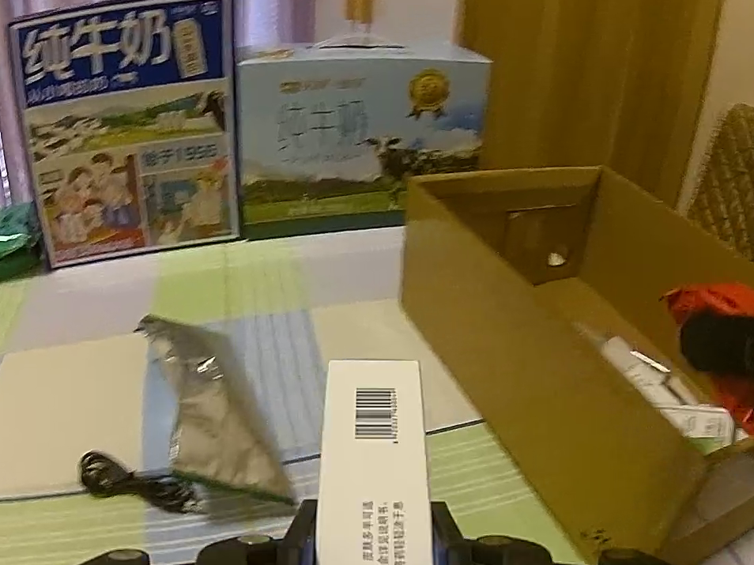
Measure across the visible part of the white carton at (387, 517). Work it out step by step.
Real size ≈ 2.5 cm
Endpoints: (317, 517), (431, 517)
Size in pixels = 431 − 317 = 114 px
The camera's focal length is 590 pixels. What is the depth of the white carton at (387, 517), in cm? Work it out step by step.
Depth = focal length × real size / size in pixels = 590 × 2.5 / 114 = 12.9 cm
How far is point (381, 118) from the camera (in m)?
0.587
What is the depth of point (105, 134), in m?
0.508
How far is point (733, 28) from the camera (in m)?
0.746
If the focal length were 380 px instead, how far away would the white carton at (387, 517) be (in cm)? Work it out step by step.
Depth = focal length × real size / size in pixels = 380 × 2.5 / 114 = 8.3 cm
